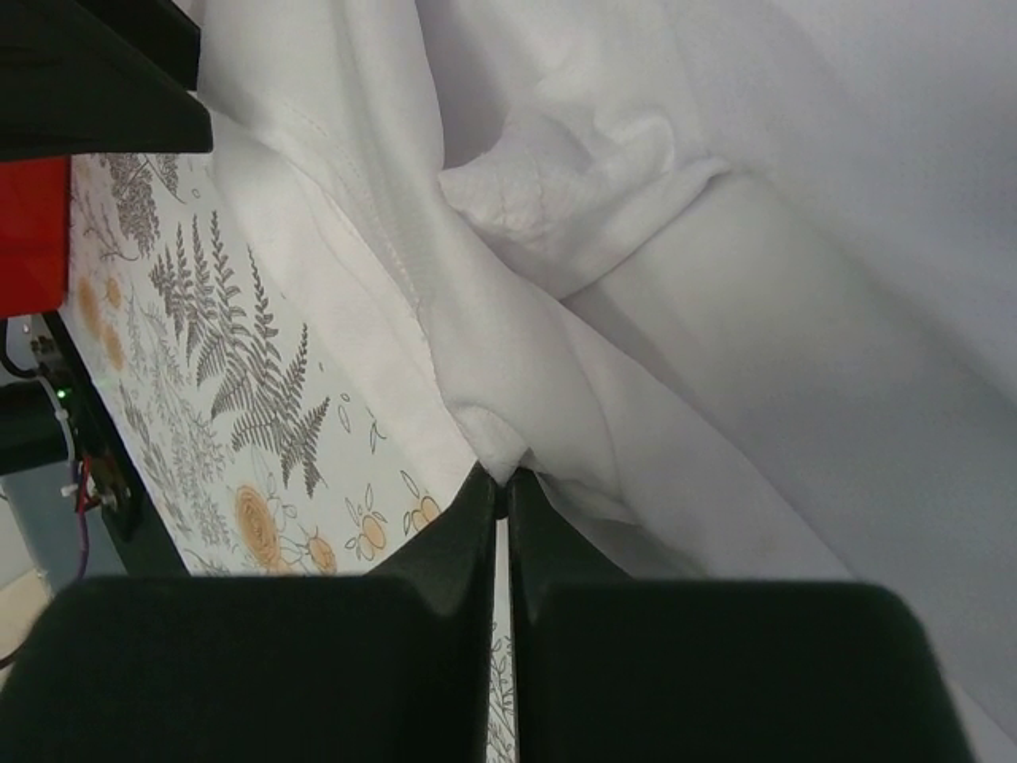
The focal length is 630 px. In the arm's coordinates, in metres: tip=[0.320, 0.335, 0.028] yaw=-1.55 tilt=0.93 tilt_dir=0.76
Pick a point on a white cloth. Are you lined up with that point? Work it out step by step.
White cloth: pixel (771, 417)
Where the gripper would land, going straight down: (534, 456)
Gap right in the image: about 0.057 m
Gap up in the image: about 0.022 m
Image right, in the arm's axes = (cos(yaw), sin(yaw)) = (cos(-1.55), sin(-1.55)) = (0.021, -1.000)
Image up, in the arm's axes = (-sin(yaw), cos(yaw)) = (1.000, 0.021)
Move = gap right * image right + gap up * image up = 0.057 * (0.021, -1.000) + 0.022 * (1.000, 0.021) = (0.023, -0.057) m
Goal = tip + move = (0.320, 0.335) + (0.023, -0.057) = (0.343, 0.278) m
Distance to move = sqrt(0.023^2 + (-0.057)^2) = 0.061 m
Lined up (within 0.02 m)? 0.061 >= 0.02, so no
